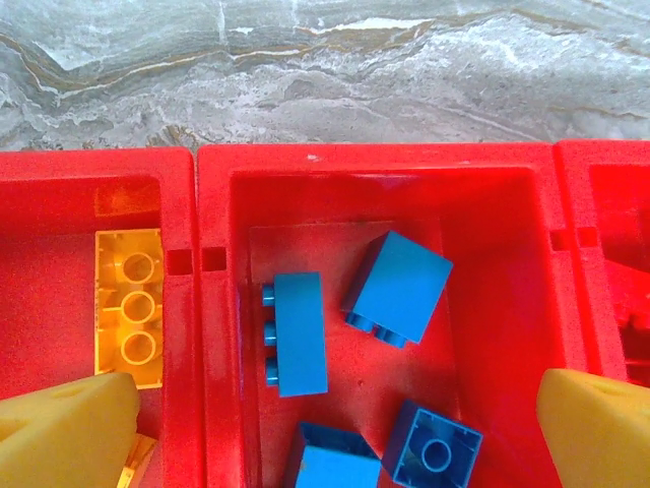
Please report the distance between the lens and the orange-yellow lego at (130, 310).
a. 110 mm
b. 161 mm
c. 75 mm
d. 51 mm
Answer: b.
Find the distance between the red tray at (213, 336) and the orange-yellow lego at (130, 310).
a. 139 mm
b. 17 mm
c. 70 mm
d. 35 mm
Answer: c.
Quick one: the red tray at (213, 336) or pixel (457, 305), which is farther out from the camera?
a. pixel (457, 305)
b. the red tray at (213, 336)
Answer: a.
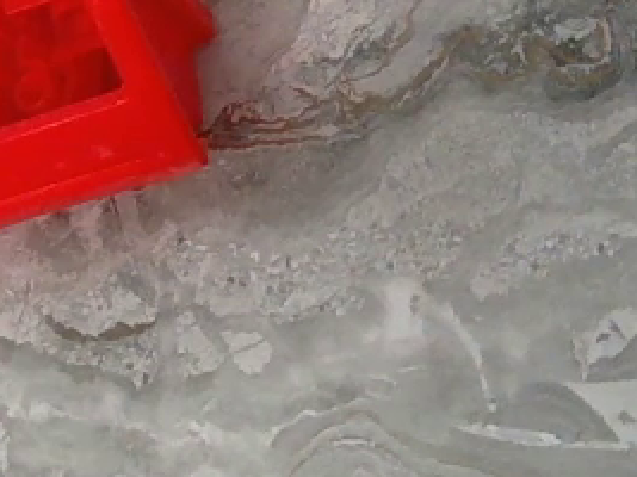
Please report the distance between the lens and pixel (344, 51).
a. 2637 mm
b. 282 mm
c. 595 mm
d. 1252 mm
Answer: b.
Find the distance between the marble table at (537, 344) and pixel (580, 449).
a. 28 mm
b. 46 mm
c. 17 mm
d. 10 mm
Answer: a.
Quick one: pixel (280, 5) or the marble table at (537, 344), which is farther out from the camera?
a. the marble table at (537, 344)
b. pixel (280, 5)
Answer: b.
